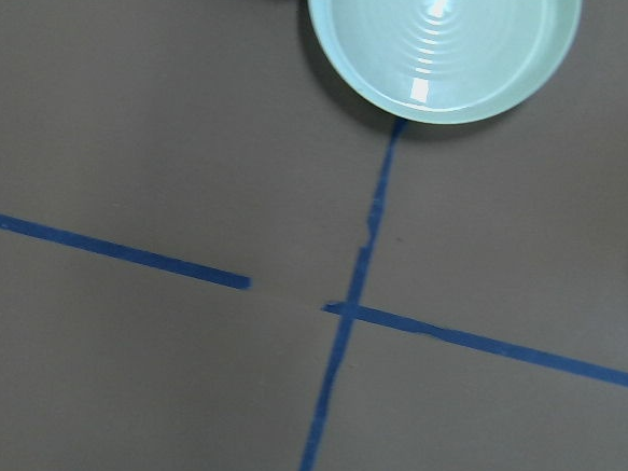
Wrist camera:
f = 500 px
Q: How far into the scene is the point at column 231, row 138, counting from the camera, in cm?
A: around 35.4 cm
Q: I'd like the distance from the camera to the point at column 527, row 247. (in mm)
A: around 358 mm
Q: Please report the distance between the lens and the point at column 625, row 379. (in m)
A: around 0.357 m
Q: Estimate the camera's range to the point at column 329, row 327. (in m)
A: around 0.352 m
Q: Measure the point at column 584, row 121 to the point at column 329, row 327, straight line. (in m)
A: around 0.235 m
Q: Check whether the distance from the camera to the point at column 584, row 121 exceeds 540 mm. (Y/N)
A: N
